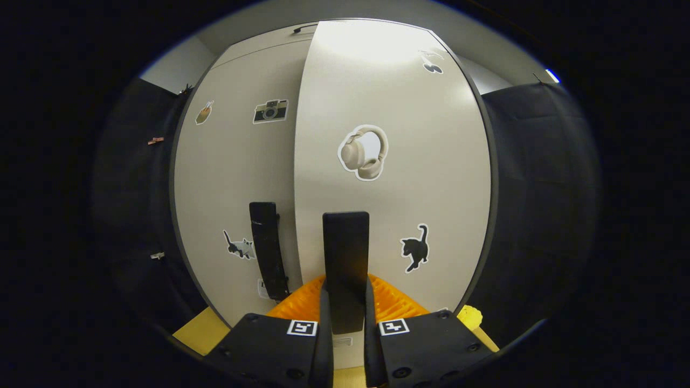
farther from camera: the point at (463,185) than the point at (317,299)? yes
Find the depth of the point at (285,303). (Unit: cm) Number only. 9.2
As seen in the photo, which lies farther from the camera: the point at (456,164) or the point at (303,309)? point at (456,164)
